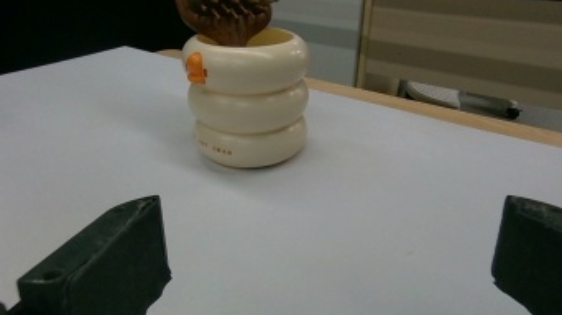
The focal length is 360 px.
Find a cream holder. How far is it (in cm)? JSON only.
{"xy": [247, 92], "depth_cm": 26.7}
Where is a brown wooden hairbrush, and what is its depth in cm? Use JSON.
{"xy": [225, 15], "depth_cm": 27.7}
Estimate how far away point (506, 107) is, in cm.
190.7
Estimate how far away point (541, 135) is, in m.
0.421
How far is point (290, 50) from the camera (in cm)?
26.8
